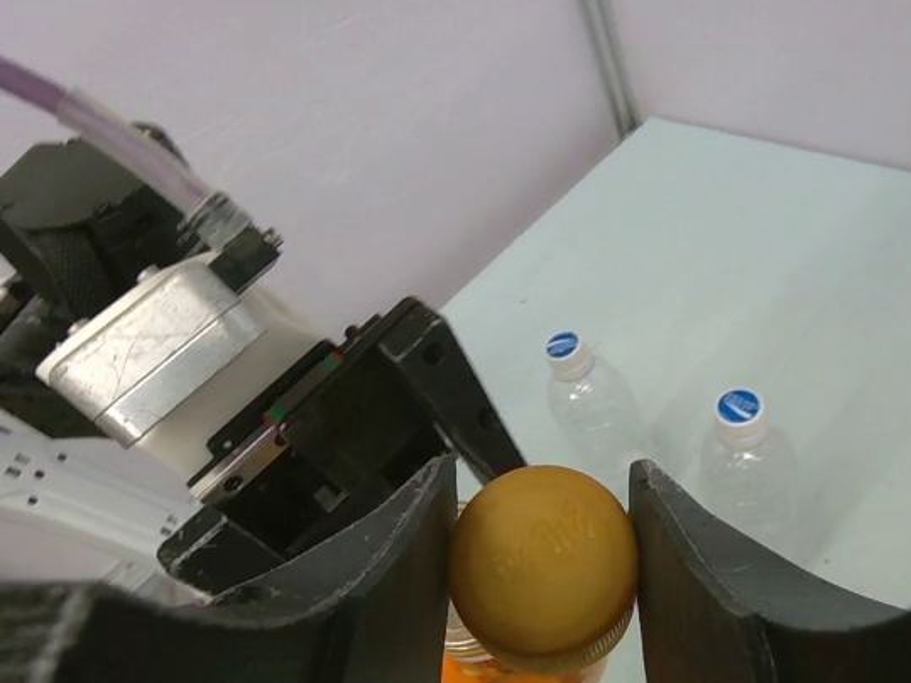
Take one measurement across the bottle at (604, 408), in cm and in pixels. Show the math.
Physical size ≈ 6.1 cm
Endpoints: (564, 432), (631, 393)
Size in pixels = √((631 − 564)² + (432 − 393)²) = 78 px
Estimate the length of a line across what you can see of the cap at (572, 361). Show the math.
Physical size ≈ 3.6 cm
Endpoints: (558, 333), (580, 378)
Size in pixels = √((580 − 558)² + (378 − 333)²) = 50 px
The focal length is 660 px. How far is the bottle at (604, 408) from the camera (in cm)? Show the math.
Depth = focal length × physical size ÷ size in pixels = 660 × 6.1 ÷ 78 = 51.6 cm
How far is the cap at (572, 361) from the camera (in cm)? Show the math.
Depth = focal length × physical size ÷ size in pixels = 660 × 3.6 ÷ 50 = 47.5 cm
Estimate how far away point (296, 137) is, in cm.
73.0
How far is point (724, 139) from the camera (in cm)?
90.0
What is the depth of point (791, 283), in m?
0.710
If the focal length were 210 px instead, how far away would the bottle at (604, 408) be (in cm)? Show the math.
Depth = focal length × physical size ÷ size in pixels = 210 × 6.1 ÷ 78 = 16.4 cm
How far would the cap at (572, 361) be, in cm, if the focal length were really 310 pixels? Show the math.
Depth = focal length × physical size ÷ size in pixels = 310 × 3.6 ÷ 50 = 22.3 cm
